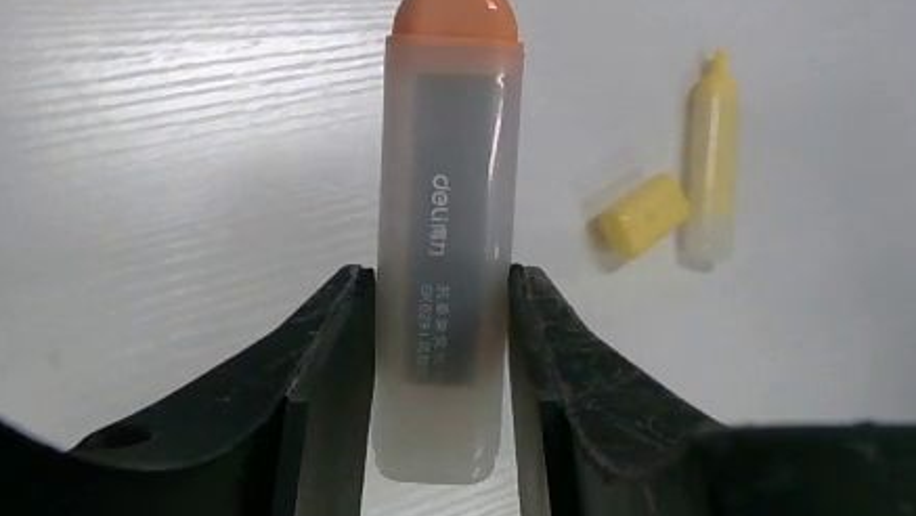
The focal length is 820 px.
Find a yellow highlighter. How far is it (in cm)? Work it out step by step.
Location: (711, 122)
Opposite edges: (704, 269), (718, 52)
Size in pixels = √((718 − 704)² + (269 − 52)²) = 217 px
Actual size ≈ 10.5 cm
Depth = focal length × actual size ÷ size in pixels = 820 × 10.5 ÷ 217 = 39.7 cm
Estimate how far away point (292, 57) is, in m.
0.29
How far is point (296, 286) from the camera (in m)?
0.28
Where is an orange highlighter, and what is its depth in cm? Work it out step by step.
Location: (455, 53)
Opposite edges: (383, 182), (514, 189)
Size in pixels = √((514 − 383)² + (189 − 182)²) = 131 px
Actual size ≈ 2.3 cm
Depth = focal length × actual size ÷ size in pixels = 820 × 2.3 ÷ 131 = 14.4 cm
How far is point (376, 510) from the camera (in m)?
0.28
